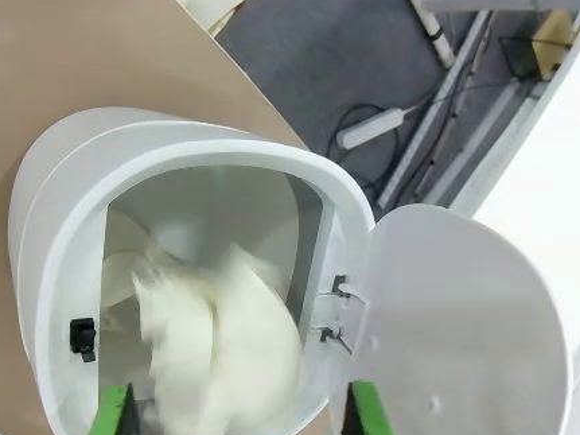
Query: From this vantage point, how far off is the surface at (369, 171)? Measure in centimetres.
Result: about 159.7cm
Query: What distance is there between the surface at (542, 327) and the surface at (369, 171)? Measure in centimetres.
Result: about 151.4cm
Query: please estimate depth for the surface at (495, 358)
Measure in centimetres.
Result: about 11.9cm
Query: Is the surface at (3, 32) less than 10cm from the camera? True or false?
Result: false
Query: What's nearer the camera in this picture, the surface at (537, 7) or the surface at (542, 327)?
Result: the surface at (542, 327)
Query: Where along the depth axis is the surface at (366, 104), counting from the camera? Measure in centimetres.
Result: about 151.8cm
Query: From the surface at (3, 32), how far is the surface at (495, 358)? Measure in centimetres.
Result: about 25.1cm
